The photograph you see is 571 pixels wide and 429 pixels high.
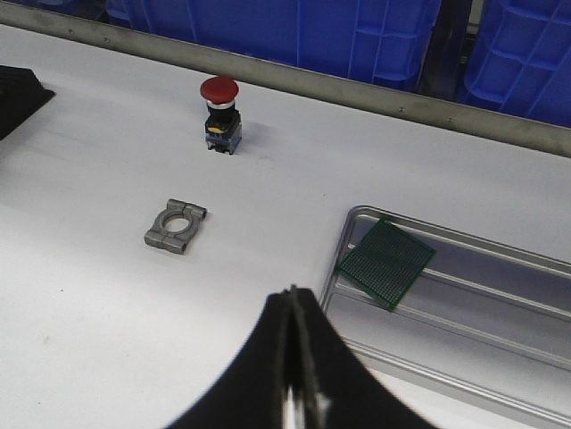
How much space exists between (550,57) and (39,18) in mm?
619

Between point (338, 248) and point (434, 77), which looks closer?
point (338, 248)

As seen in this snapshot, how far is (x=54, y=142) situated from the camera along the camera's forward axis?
474 mm

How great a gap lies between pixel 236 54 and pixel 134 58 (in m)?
0.149

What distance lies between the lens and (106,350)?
33.3 centimetres

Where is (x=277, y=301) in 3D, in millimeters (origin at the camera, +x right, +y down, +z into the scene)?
(-3, 23, 106)

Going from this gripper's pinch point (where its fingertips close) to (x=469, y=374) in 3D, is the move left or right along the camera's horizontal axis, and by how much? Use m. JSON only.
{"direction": "right", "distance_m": 0.133}

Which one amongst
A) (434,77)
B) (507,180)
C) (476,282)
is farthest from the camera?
(434,77)

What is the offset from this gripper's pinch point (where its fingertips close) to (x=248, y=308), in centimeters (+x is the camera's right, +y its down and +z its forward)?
(-3.4, 5.3, 24.0)

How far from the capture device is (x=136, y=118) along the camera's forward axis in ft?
1.651

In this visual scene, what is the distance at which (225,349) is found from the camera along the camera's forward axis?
0.336m

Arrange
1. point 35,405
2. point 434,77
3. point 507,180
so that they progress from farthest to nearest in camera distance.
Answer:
point 434,77
point 507,180
point 35,405

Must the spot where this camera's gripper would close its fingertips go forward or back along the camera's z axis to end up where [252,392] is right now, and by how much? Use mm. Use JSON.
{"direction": "back", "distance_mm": 46}

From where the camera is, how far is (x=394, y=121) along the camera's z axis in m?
0.508

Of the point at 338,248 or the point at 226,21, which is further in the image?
the point at 226,21

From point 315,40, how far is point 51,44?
14.48 inches

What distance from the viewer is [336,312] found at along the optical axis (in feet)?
1.169

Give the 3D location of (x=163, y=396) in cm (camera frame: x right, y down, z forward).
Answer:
(-8.9, 13.5, 31.3)

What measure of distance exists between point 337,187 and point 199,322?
19.0cm

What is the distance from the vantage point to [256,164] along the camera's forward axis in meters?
0.462

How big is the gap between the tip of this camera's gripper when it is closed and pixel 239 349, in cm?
23.6

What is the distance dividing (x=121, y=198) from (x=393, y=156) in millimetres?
284

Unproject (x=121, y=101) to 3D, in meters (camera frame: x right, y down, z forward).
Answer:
(-0.198, -0.123, 0.521)

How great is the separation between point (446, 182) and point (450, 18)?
9.19 inches

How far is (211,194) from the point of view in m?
0.434

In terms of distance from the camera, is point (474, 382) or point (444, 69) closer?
point (474, 382)

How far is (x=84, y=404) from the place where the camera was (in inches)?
12.13
